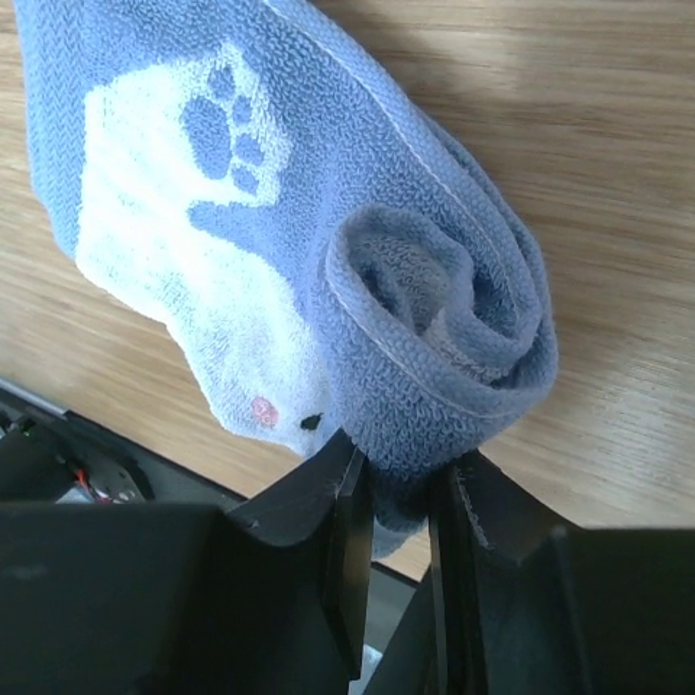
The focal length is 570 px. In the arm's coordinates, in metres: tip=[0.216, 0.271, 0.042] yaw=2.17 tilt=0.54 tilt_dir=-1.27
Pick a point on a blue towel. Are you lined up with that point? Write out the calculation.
Blue towel: pixel (241, 177)
Spot straight below the gripper: (455, 347)
Error right in the image: about -0.060 m
Error up in the image: about 0.046 m
Image right, in the arm's axes = (cos(yaw), sin(yaw)) = (cos(2.17), sin(2.17)) = (-0.564, 0.826)
Image up, in the arm's axes = (-sin(yaw), cos(yaw)) = (-0.826, -0.564)
Move = error right * image right + error up * image up = -0.060 * (-0.564, 0.826) + 0.046 * (-0.826, -0.564) = (-0.004, -0.076) m
New position = tip + move = (0.216, 0.271) + (-0.004, -0.076) = (0.212, 0.195) m
Length of the move = sqrt((-0.004)^2 + (-0.076)^2) = 0.076 m
Lined up (within 0.02 m)? 0.076 >= 0.02, so no
